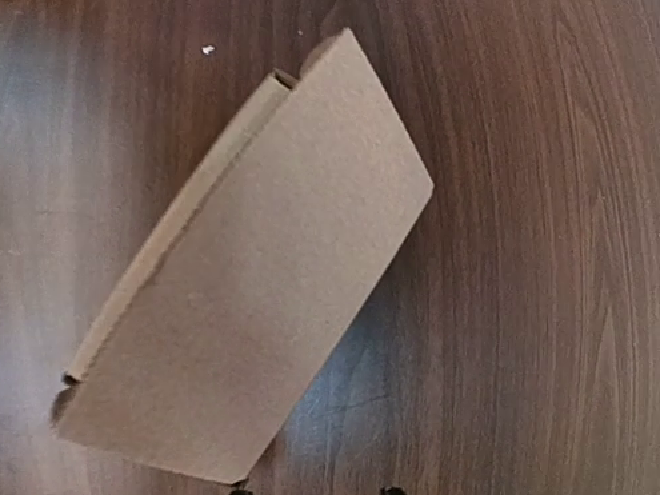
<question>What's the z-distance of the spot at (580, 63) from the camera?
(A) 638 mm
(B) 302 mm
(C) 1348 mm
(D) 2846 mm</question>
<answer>B</answer>
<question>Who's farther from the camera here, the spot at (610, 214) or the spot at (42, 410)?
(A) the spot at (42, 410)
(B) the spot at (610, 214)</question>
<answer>B</answer>
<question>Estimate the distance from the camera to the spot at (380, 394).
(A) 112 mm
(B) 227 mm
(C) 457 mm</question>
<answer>B</answer>
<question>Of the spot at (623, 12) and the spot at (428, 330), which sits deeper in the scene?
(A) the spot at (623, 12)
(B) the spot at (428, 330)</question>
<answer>A</answer>
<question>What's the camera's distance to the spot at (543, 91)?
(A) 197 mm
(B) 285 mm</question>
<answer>B</answer>
